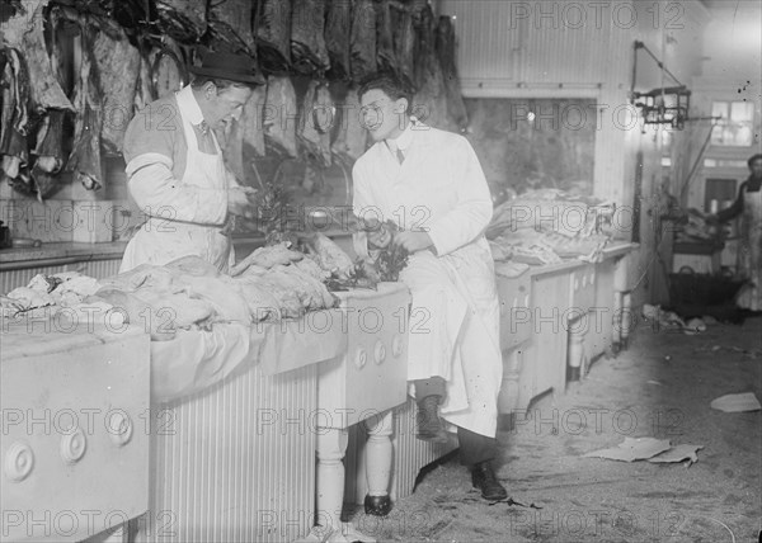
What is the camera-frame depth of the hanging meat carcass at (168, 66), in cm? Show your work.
Edges: (164, 35), (173, 92)
Physical size parallel to the image plane ≈ 33.0 cm
Size in pixels = √((173 - 164)² + (92 - 35)²) = 58 px
Focal length ≈ 1000 px
Depth = focal length · physical size / size in pixels = 1000 · 33.0 / 58 = 569.0 cm
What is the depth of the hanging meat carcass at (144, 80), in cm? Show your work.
Edges: (143, 51), (138, 111)
Physical size parallel to the image plane ≈ 33.8 cm
Size in pixels = √((143 - 138)² + (111 - 51)²) = 60 px
Depth = focal length · physical size / size in pixels = 1000 · 33.8 / 60 = 563.3 cm
